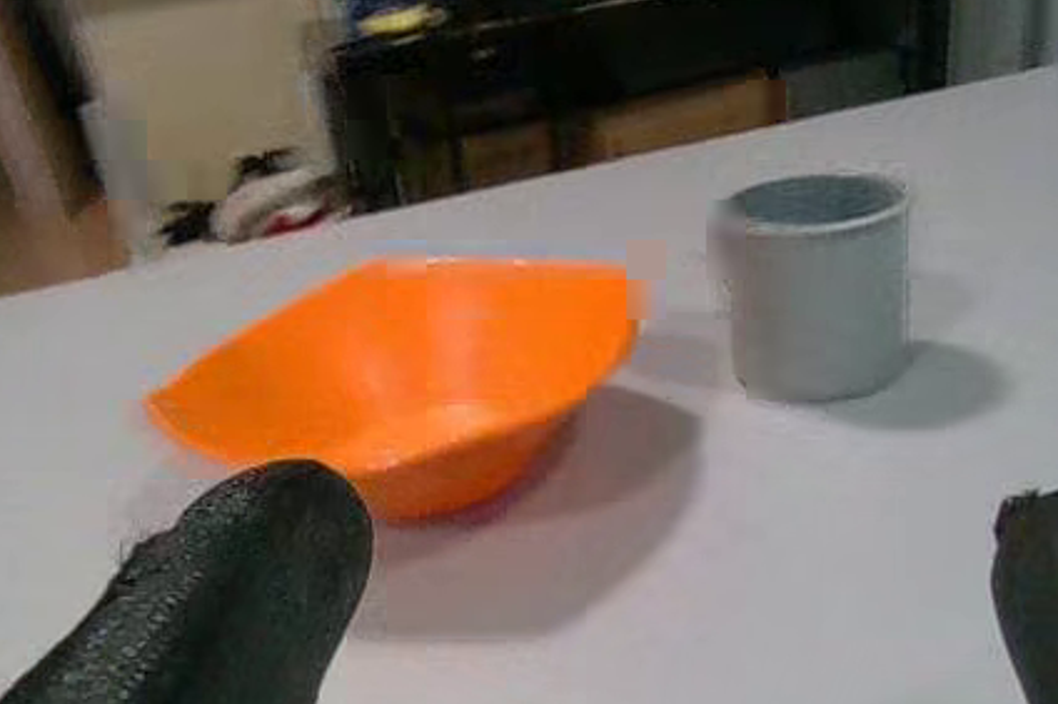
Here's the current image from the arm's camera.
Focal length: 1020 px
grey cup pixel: (814, 275)
